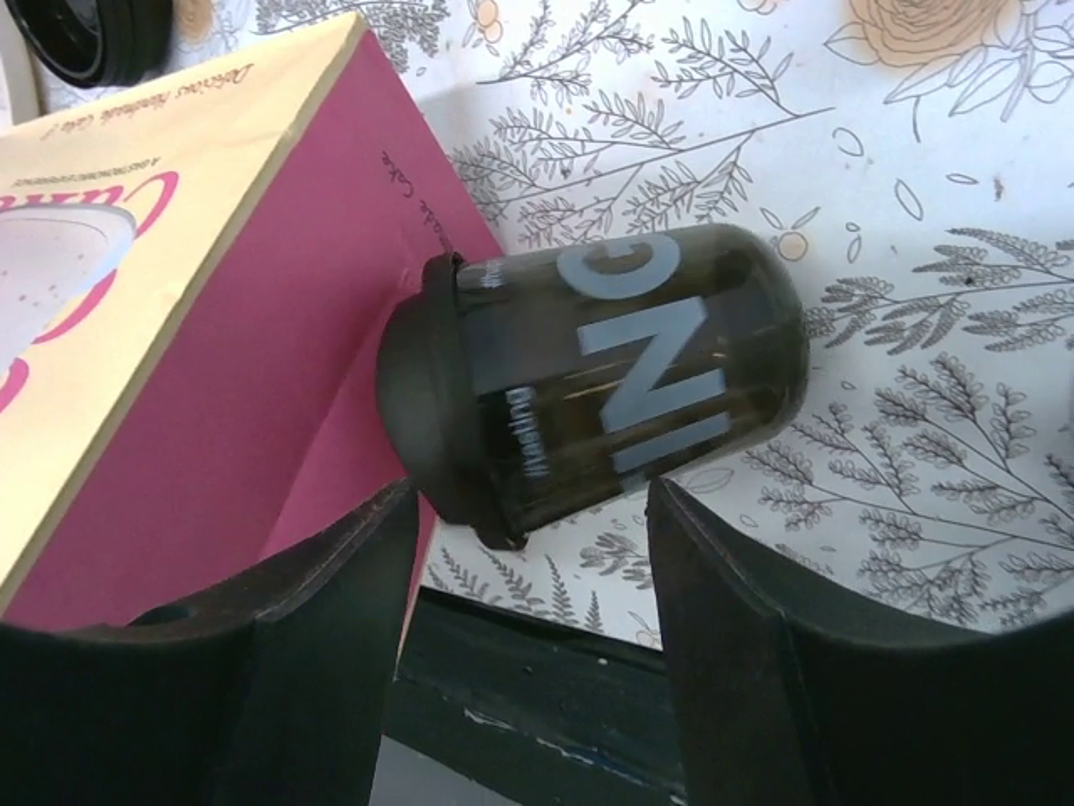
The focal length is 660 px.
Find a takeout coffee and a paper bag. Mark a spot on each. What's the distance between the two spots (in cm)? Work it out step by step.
Takeout coffee: at (549, 378), depth ≈ 15.7 cm
Paper bag: at (218, 227), depth ≈ 15.2 cm
Difference across the image ≈ 8.5 cm
Depth difference = 15.7 - 15.2 = 0.5 cm
Distance = √(difference across the image² + depth difference²) = √(8.5² + 0.5²) = 8.5 cm
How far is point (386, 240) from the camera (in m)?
0.200
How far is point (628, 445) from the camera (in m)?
0.166
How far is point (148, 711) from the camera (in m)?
0.051
